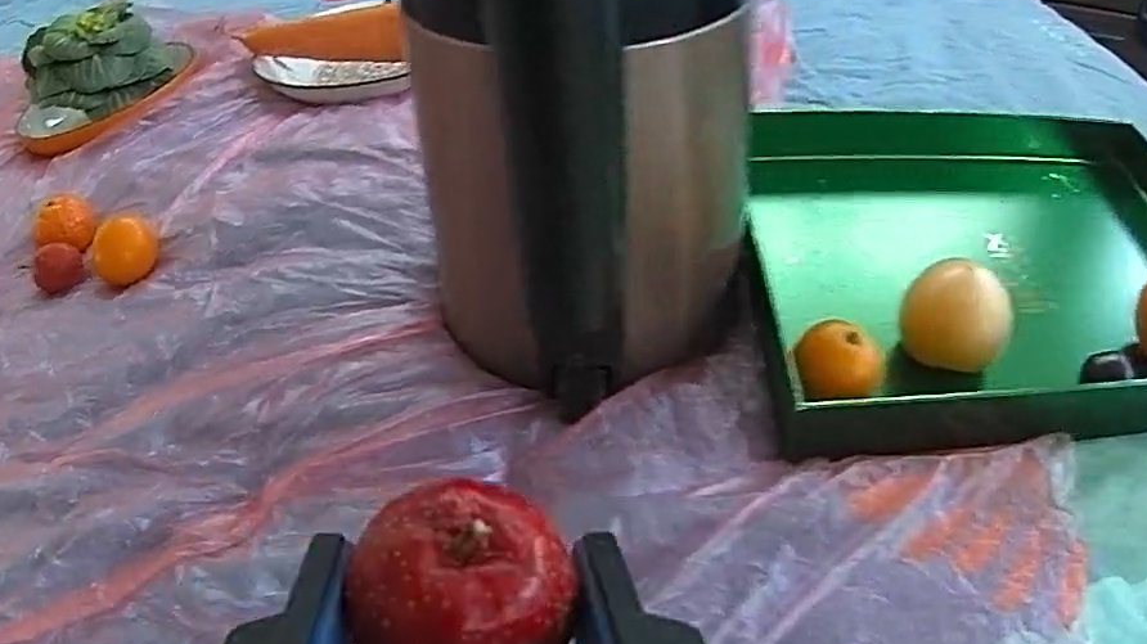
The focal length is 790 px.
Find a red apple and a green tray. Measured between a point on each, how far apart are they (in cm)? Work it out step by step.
Red apple: pixel (463, 590), depth ~ 9.7 cm
Green tray: pixel (1035, 415), depth ~ 24.9 cm
Difference in the image plane ~ 22.5 cm
Depth difference = 24.9 - 9.7 = 15.2 cm
Distance = sqrt(difference in the image plane**2 + depth difference**2) = sqrt(22.5**2 + 15.2**2) = 27.2 cm
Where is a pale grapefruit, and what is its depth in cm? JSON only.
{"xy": [957, 313], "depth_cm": 27.8}
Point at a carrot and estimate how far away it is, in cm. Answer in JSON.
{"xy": [333, 40], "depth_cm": 55.8}
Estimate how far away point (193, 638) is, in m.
0.260
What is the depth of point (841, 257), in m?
0.357
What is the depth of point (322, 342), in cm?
36.2
